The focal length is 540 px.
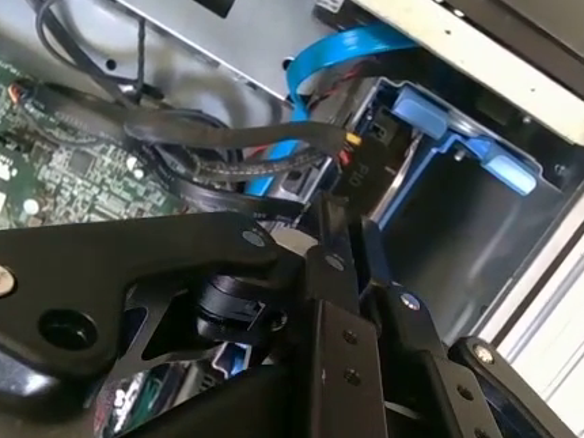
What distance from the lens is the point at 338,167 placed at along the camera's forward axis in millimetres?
168

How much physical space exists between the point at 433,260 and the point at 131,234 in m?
0.165

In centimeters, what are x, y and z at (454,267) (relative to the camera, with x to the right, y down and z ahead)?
(6.6, 2.0, 21.4)

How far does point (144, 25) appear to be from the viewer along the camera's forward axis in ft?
0.988

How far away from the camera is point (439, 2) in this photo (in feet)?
0.467

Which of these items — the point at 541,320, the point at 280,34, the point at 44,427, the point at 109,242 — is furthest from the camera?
the point at 541,320

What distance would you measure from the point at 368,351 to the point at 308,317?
0.012 m

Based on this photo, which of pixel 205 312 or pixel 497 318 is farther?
pixel 497 318

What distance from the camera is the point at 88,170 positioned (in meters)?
0.314

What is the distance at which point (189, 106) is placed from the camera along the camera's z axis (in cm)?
31.5

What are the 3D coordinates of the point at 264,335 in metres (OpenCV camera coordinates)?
(-0.006, 0.024, 0.112)

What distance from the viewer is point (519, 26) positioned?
0.465 ft

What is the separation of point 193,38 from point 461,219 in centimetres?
13.2

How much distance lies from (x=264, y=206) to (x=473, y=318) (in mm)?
79

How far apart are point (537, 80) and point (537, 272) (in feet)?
0.183

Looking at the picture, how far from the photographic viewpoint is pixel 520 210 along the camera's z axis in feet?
0.603

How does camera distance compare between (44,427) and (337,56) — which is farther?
(337,56)

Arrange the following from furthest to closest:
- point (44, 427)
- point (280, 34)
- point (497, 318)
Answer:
point (280, 34)
point (497, 318)
point (44, 427)

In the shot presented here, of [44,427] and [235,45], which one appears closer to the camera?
[44,427]

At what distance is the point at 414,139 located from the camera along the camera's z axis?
171 millimetres

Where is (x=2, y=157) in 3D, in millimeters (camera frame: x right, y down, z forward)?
(-165, -35, 315)

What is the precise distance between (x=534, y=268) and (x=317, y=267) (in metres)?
0.080

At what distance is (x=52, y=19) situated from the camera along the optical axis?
30.3 cm
